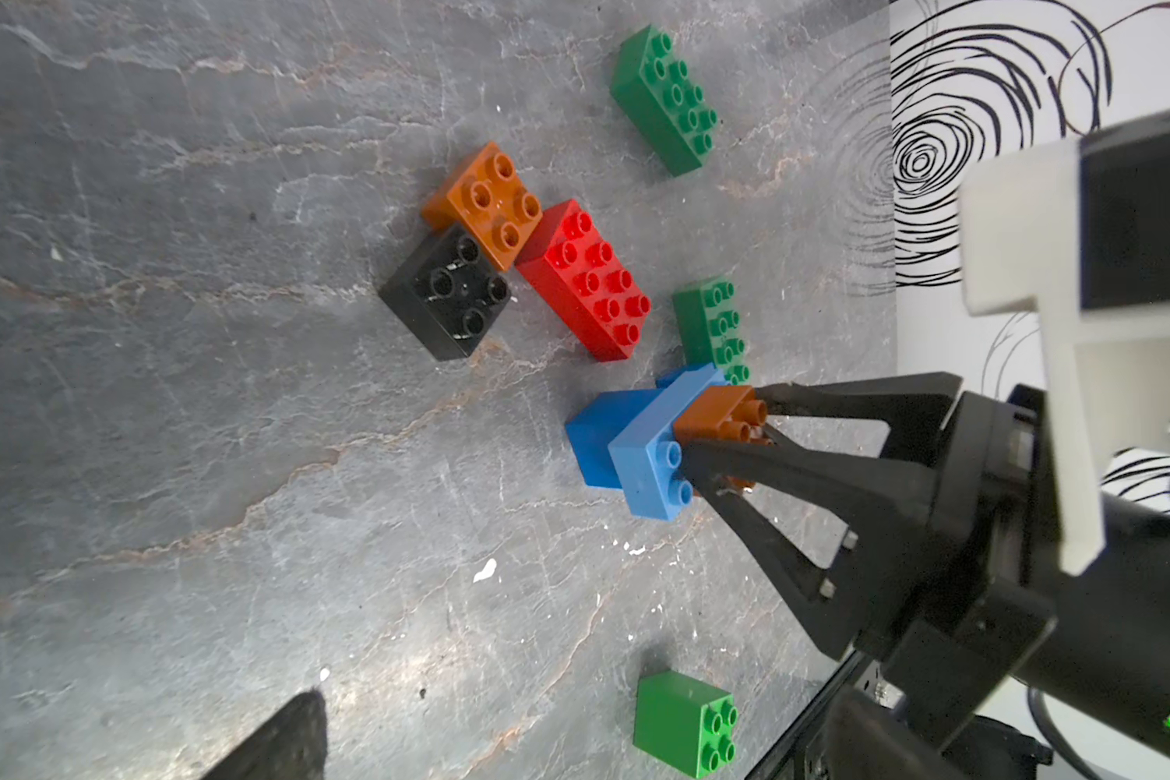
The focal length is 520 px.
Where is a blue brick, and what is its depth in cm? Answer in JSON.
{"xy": [643, 448], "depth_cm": 19.6}
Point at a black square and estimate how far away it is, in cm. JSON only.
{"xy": [445, 292], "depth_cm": 17.2}
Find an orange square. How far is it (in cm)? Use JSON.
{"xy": [481, 199], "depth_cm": 18.3}
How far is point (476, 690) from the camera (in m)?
0.204
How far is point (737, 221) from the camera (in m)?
0.360
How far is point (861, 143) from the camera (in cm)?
56.0
